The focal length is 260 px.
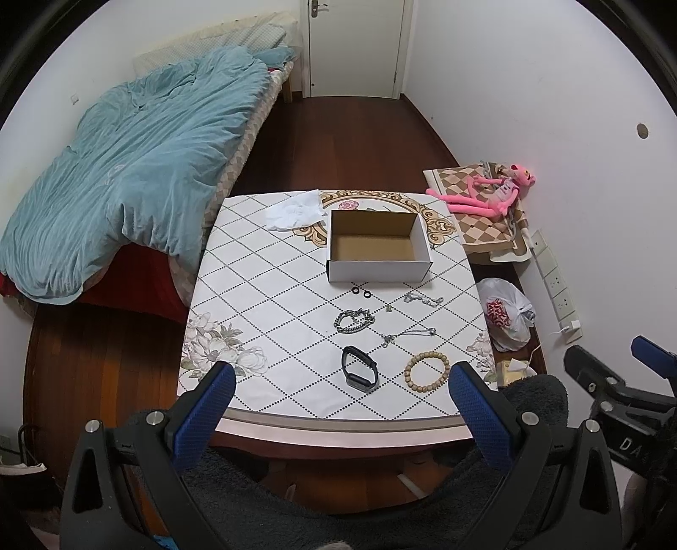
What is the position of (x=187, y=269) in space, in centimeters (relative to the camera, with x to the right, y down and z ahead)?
(-33.4, -3.9, 50.1)

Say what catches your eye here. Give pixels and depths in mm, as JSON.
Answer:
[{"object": "desk", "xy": [262, 296], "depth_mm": 464}]

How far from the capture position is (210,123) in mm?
601

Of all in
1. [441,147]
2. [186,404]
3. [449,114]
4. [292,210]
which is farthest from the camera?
[441,147]

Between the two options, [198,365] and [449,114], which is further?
[449,114]

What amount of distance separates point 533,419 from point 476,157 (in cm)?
146.1

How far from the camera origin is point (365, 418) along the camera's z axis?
36.6cm

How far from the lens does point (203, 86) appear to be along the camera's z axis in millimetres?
886

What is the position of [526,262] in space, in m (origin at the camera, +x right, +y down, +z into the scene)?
(0.772, -0.104, 0.870)

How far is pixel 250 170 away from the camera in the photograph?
1.350 m

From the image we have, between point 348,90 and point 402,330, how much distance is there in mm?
2447

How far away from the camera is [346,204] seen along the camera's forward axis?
1.928 ft

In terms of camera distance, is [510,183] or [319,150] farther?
[319,150]

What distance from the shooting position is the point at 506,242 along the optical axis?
2.751ft

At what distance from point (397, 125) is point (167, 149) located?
1.764m

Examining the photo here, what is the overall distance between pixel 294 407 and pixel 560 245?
96.0 cm

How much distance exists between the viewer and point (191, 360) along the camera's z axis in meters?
0.397

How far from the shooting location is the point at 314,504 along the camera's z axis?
593mm
